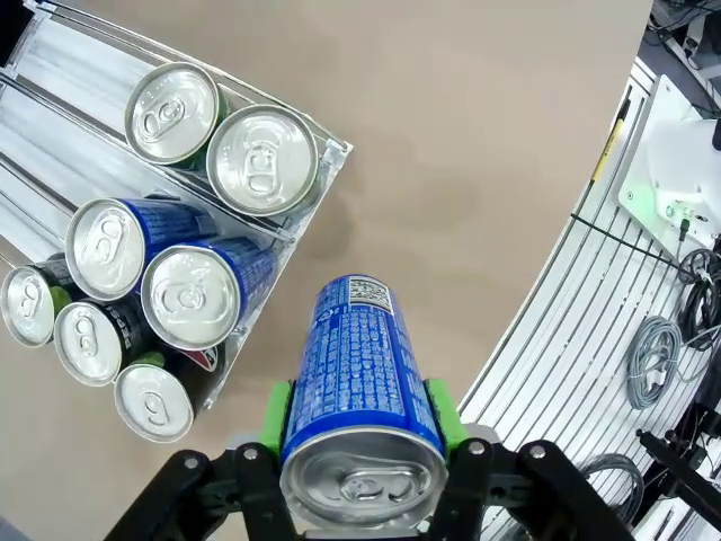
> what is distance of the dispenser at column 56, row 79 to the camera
About 0.272 m
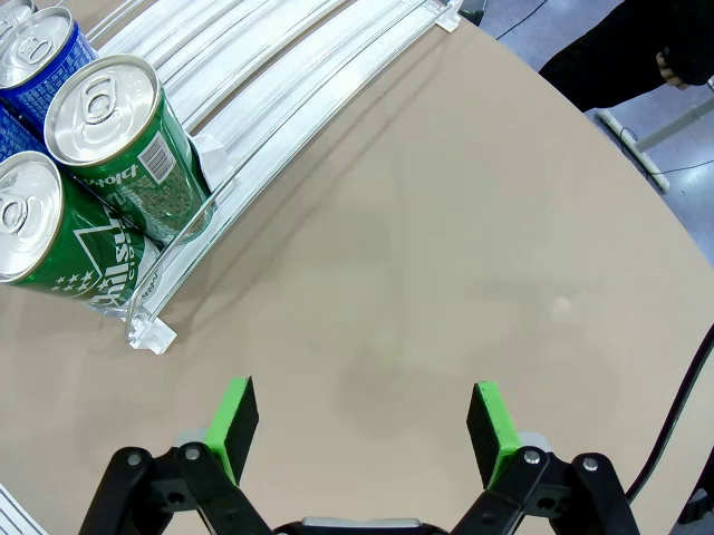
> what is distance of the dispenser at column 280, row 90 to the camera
About 0.277 m
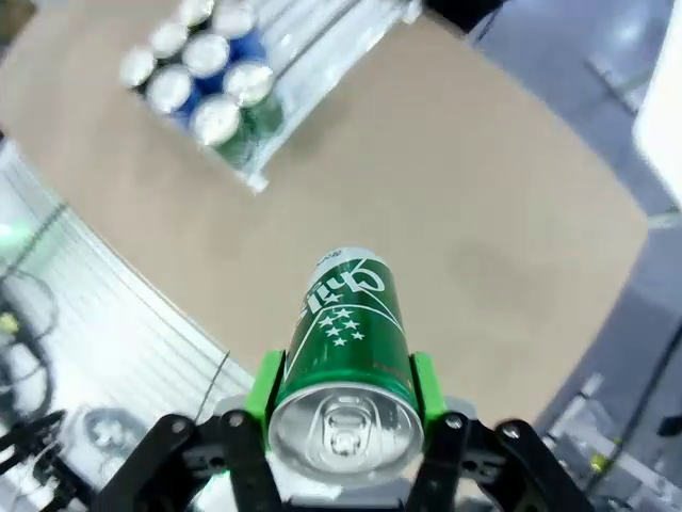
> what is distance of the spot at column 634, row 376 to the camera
About 1.461 m
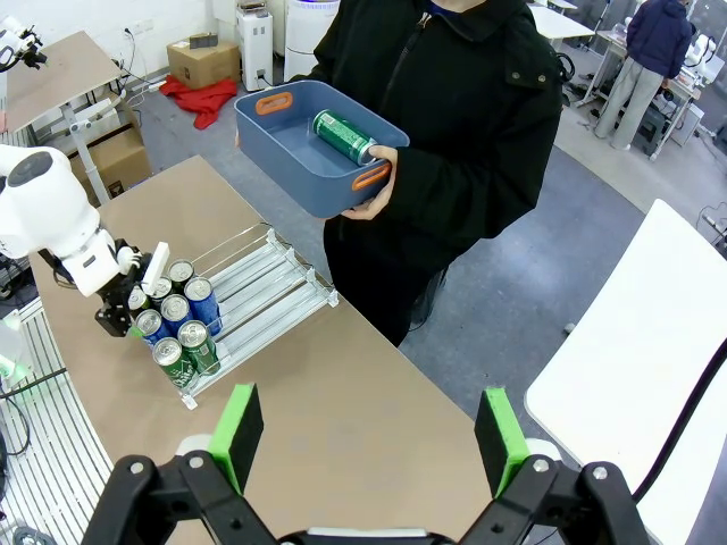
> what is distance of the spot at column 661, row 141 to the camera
About 3.040 m
